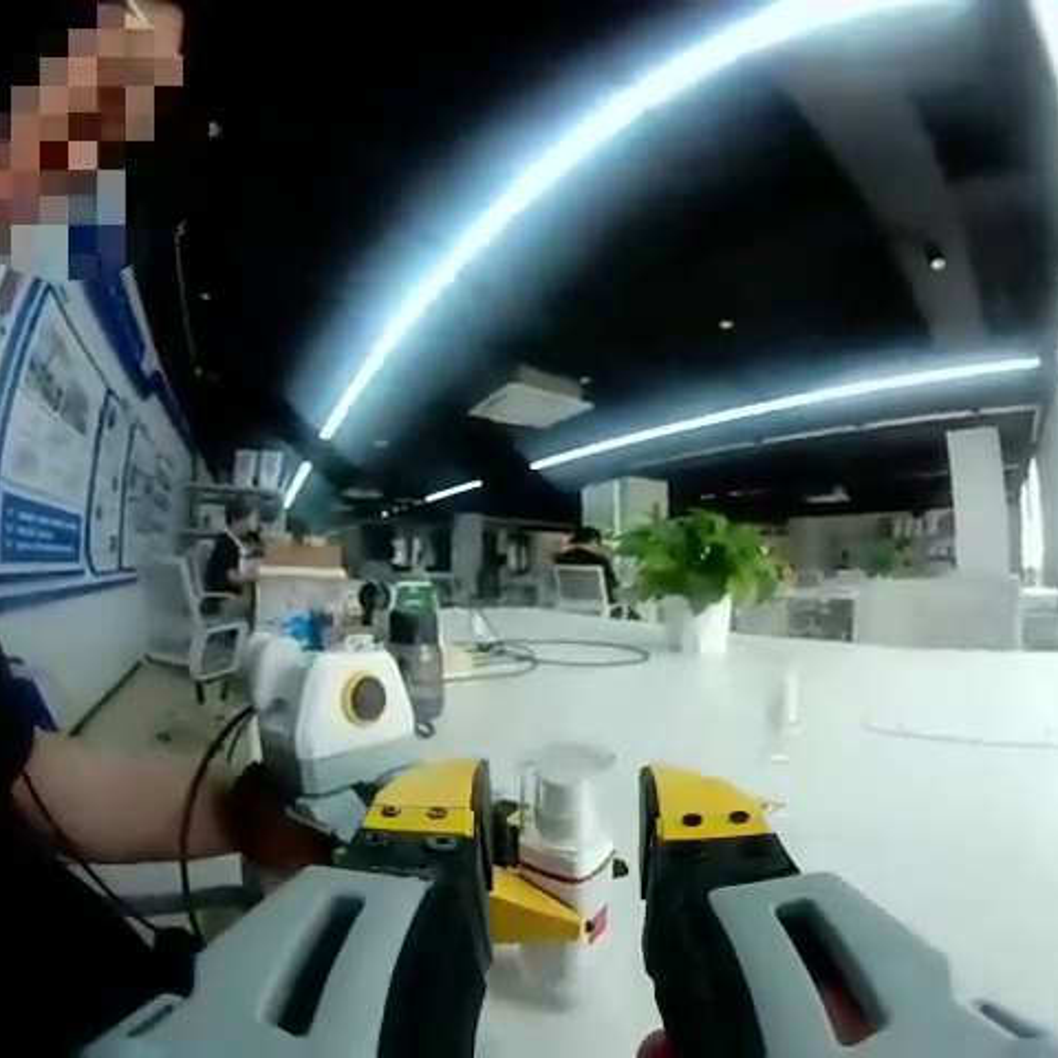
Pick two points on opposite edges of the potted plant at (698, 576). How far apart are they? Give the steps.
True size ≈ 25.4 cm
Edge pixels: (660, 603), (758, 535)
Size in pixels = √((758 − 660)² + (603 − 535)²) = 119 px
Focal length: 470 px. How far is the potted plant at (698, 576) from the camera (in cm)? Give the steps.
Distance from the camera = focal length × true size / size in pixels = 470 × 25.4 / 119 = 100.3 cm
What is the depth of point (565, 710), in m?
0.585
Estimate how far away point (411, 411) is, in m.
4.392
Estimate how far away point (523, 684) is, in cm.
72.6
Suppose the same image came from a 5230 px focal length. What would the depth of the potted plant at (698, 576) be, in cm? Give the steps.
Distance from the camera = focal length × true size / size in pixels = 5230 × 25.4 / 119 = 1116.3 cm
